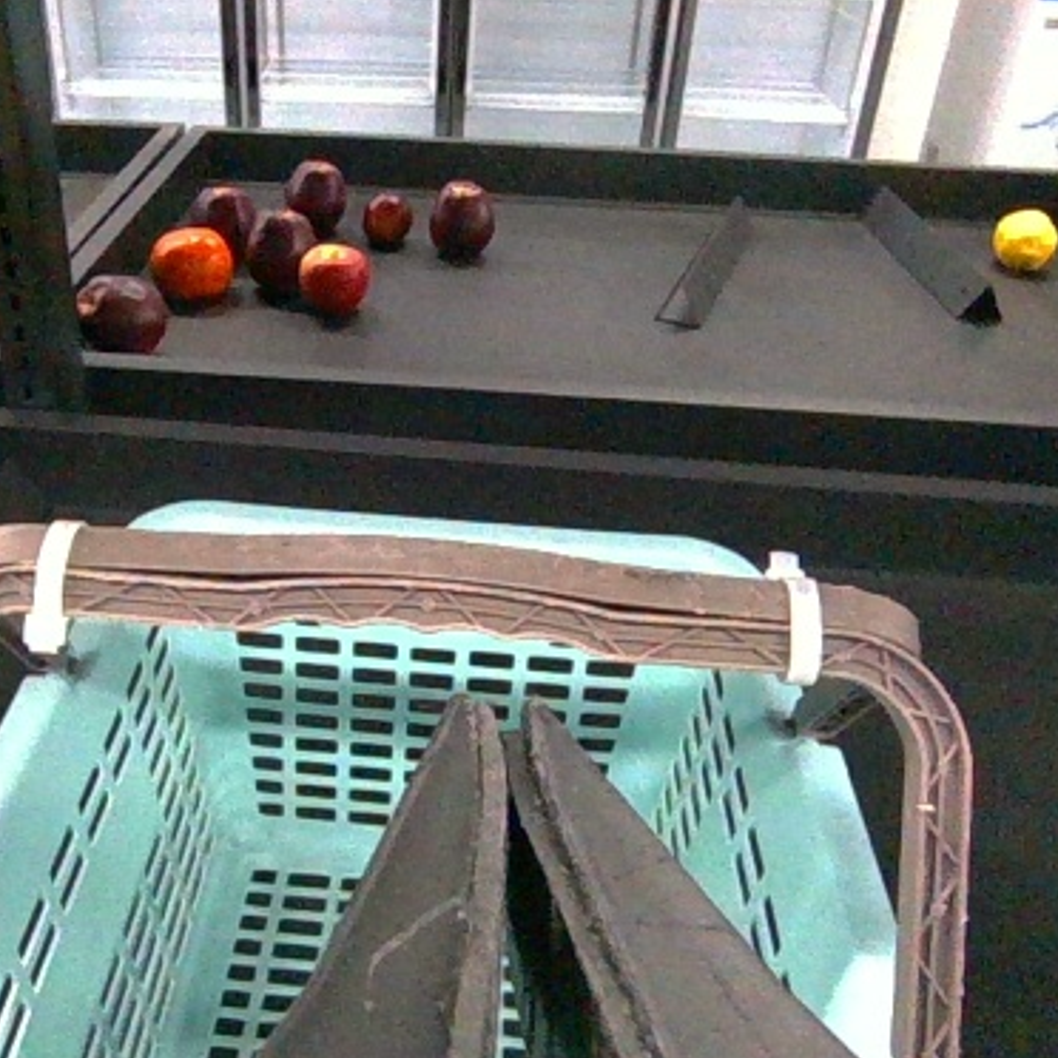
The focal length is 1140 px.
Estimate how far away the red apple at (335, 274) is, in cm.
120.2
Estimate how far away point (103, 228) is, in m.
1.219
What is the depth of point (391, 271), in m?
1.331
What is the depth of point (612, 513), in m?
0.824
